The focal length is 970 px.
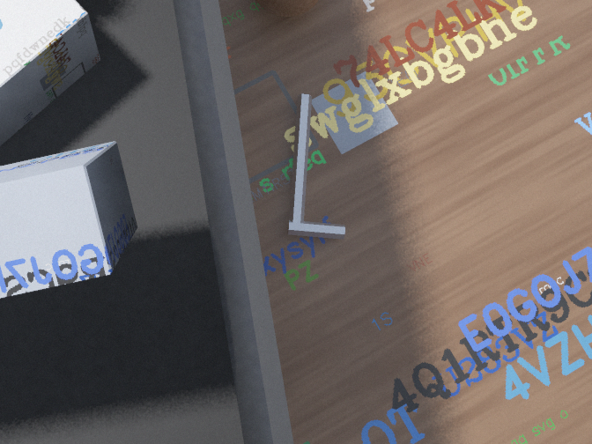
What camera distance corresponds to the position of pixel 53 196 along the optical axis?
0.35m

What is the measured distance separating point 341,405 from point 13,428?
0.568ft

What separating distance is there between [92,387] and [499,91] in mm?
284

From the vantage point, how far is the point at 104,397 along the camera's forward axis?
0.51 m

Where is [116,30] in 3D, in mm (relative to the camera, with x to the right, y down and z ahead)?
(-102, -109, 552)

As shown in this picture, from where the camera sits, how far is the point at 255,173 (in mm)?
546

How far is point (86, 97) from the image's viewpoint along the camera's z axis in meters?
0.54

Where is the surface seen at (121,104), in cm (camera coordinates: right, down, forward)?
(-9.8, -6.6, 54.4)

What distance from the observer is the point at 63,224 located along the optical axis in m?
0.36

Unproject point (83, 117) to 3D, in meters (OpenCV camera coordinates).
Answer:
(-0.119, -0.058, 0.540)

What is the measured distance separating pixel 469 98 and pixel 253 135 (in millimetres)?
127

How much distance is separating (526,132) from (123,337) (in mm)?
256

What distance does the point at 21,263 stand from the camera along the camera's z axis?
358mm

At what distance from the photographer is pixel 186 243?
532mm

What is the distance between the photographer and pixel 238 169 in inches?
12.56

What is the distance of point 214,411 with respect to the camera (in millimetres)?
515

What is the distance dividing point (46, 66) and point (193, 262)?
5.09 inches
